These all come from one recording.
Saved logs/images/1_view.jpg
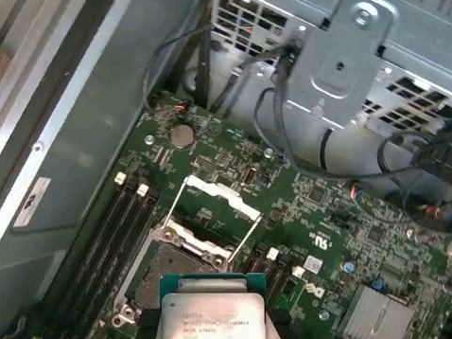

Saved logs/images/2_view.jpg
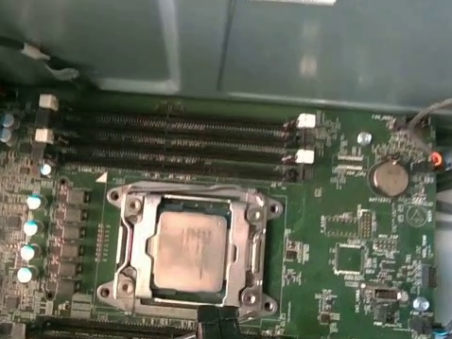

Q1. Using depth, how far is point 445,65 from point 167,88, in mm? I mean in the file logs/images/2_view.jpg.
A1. 142

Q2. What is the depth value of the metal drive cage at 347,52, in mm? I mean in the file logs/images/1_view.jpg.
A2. 248

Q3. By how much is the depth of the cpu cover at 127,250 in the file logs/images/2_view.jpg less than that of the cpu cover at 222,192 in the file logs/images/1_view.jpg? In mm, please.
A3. 107

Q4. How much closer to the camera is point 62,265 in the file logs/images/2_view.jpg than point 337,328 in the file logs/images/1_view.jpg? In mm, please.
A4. 109

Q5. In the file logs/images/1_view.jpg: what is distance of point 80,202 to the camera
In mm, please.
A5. 280

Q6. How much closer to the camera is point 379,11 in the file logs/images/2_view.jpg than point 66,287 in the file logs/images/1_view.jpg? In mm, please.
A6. 161

